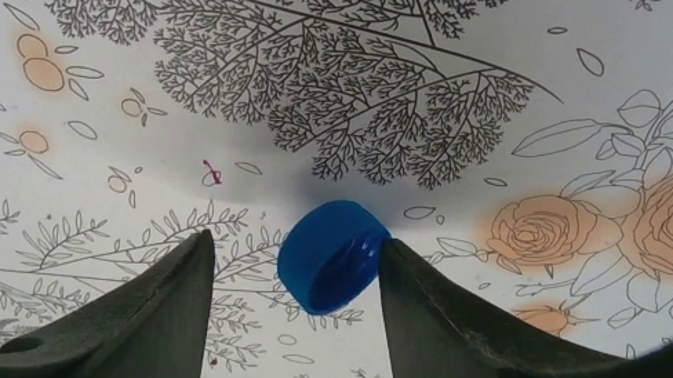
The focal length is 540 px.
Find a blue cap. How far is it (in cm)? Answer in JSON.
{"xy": [334, 254], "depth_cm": 14.6}
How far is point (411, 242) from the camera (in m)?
0.16
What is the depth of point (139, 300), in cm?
9.6
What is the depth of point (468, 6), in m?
0.12
